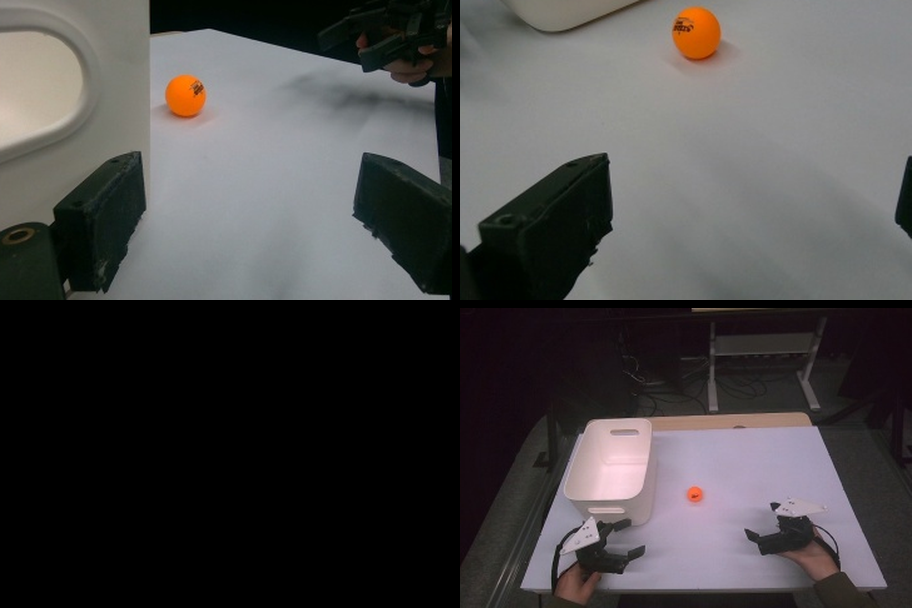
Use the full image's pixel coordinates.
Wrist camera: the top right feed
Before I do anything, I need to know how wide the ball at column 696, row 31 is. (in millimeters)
~38 millimetres
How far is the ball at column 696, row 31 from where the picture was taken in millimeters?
~223 millimetres
